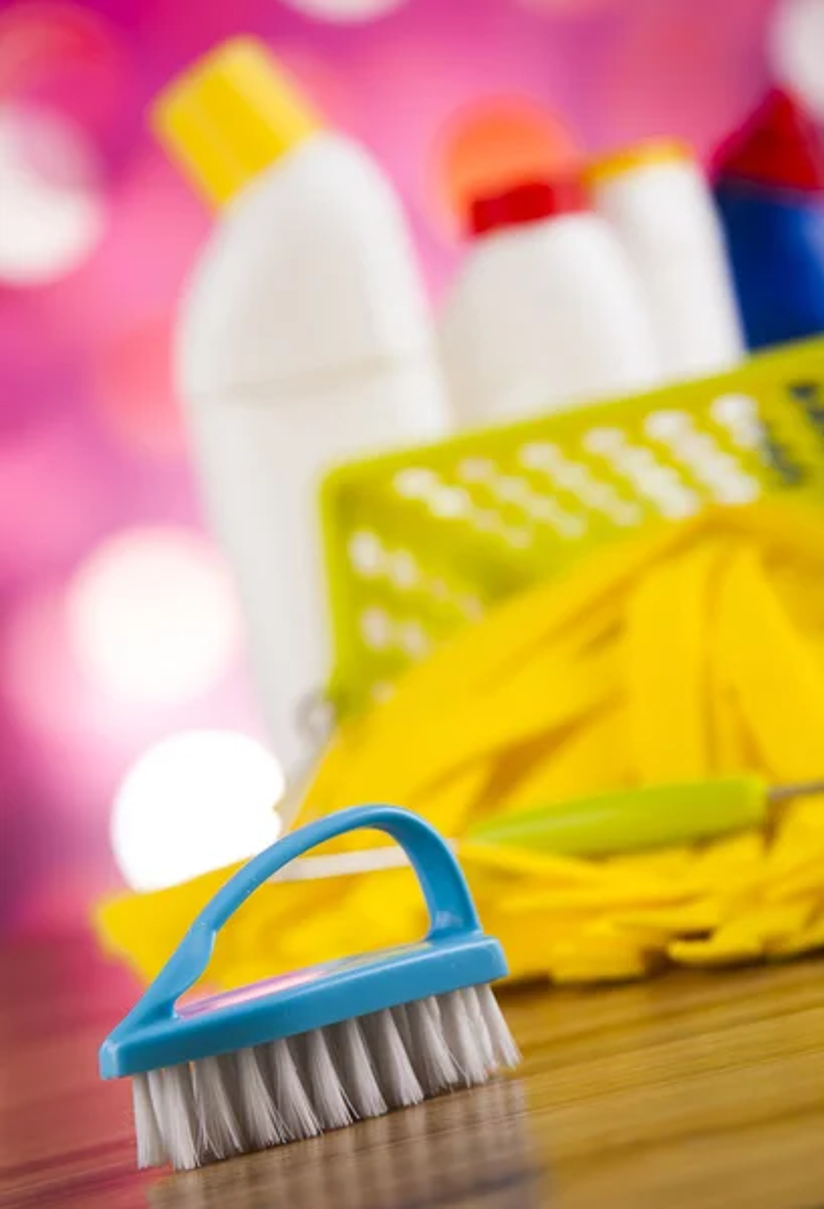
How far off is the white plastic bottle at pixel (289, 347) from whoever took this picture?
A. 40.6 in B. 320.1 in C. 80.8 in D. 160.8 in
A
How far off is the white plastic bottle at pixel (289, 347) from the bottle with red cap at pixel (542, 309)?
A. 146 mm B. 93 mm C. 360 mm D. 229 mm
B
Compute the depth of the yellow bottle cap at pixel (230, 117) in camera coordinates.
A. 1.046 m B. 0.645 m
A
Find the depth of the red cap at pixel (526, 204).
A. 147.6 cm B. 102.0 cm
B
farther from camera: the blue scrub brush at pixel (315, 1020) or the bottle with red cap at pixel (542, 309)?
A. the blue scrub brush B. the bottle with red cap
B
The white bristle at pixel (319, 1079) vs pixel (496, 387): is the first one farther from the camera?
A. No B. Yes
A
